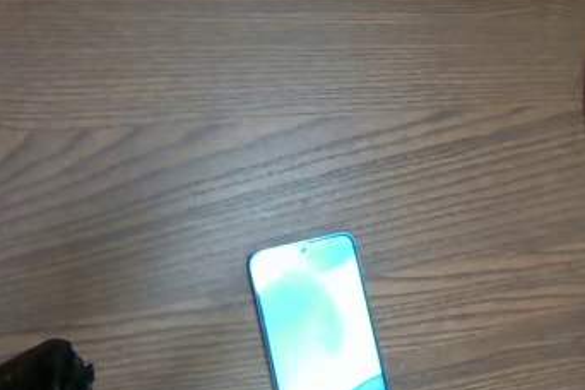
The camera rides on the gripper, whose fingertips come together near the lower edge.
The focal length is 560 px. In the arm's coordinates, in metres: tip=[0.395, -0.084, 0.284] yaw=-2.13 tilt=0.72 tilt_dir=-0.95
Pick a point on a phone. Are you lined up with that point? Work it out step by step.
Phone: at (305, 274)
Spot straight below the gripper: (213, 308)
Gap right in the picture ≈ 0.060 m
Gap up in the picture ≈ 0.023 m
Picture right, in the arm's axes = (cos(yaw), sin(yaw)) = (cos(-2.13), sin(-2.13)) = (-0.531, -0.848)
Picture up, in the arm's axes = (-sin(yaw), cos(yaw)) = (0.848, -0.531)
Move = gap right × picture right + gap up × picture up = 0.060 × (-0.531, -0.848) + 0.023 × (0.848, -0.531) = (-0.012, -0.063) m
Goal = tip + move = (0.395, -0.084) + (-0.012, -0.063) = (0.383, -0.147) m
Distance to move = √((-0.012)² + (-0.063)²) = 0.064 m
Lined up (within 0.02 m)? 0.064 ≥ 0.02, so no
